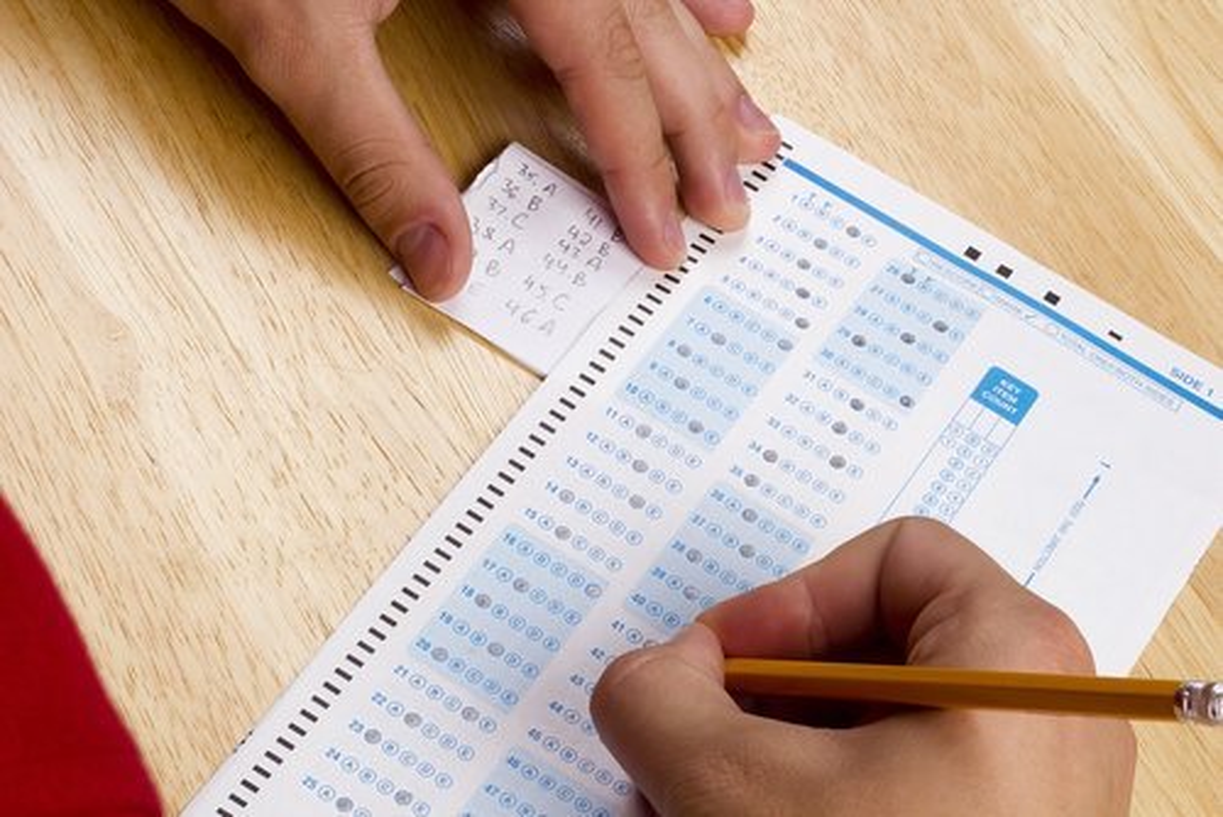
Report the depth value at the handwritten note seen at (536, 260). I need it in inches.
I'd say 20.4 inches.
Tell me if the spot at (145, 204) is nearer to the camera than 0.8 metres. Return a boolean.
True
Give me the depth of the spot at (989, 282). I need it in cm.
53.0 centimetres, roughly.
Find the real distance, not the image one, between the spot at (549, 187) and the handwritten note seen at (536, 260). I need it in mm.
Close to 19 millimetres.
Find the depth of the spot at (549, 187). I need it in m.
Roughly 0.529 metres from the viewpoint.
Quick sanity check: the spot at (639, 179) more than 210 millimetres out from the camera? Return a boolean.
True
